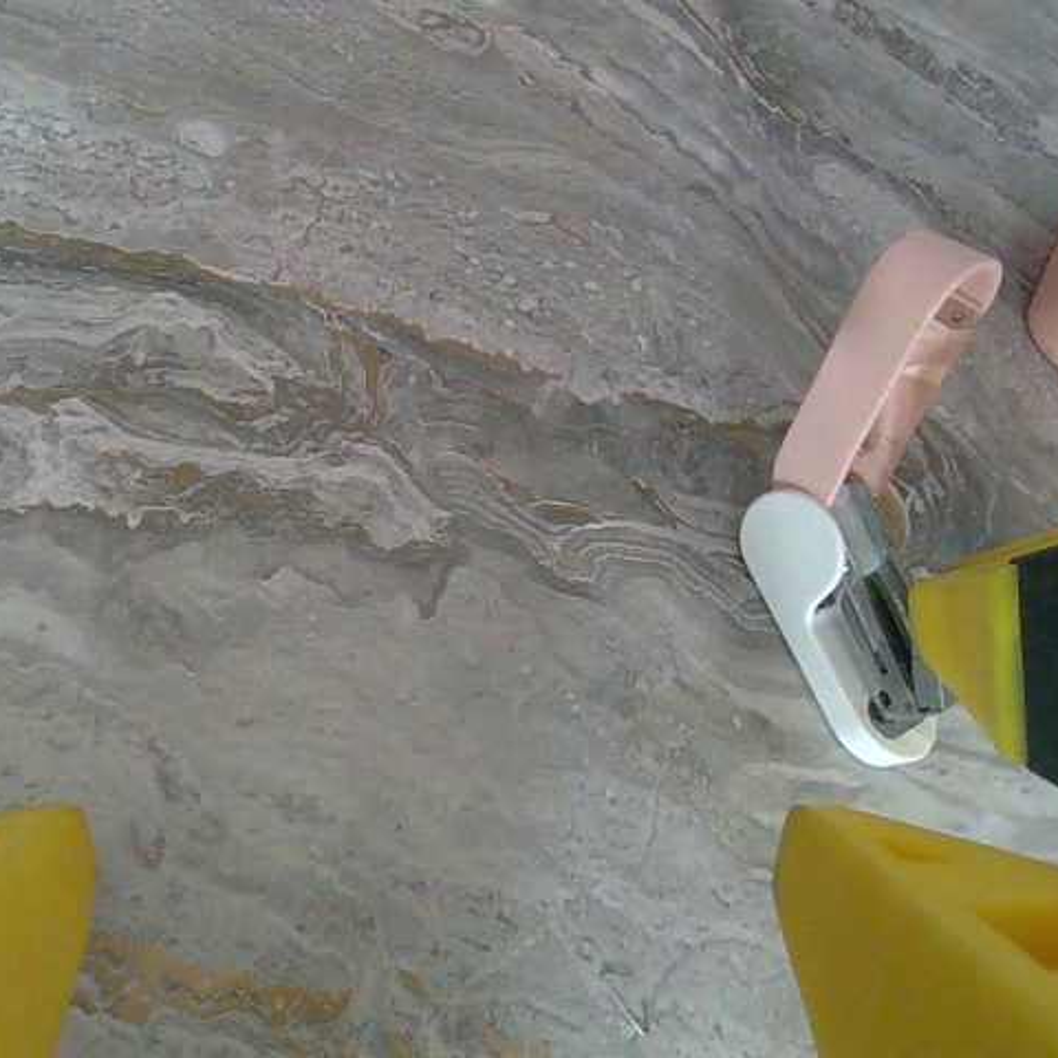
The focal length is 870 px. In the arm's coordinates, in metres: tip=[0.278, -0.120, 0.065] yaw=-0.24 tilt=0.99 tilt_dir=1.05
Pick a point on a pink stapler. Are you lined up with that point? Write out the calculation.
Pink stapler: pixel (821, 538)
Spot straight below the gripper: (304, 896)
Gap right in the picture ≈ 0.102 m
Gap up in the picture ≈ 0.072 m
Picture right, in the arm's axes = (cos(yaw), sin(yaw)) = (cos(-0.24), sin(-0.24)) = (0.971, -0.238)
Picture up, in the arm's axes = (-sin(yaw), cos(yaw)) = (0.238, 0.971)
Move = gap right × picture right + gap up × picture up = 0.102 × (0.971, -0.238) + 0.072 × (0.238, 0.971) = (0.116, 0.046) m
Target = tip + move = (0.278, -0.120) + (0.116, 0.046) = (0.394, -0.074) m
Distance to move = √(0.116² + 0.046²) = 0.125 m
Lined up (within 0.02 m)? 0.125 ≥ 0.02, so no
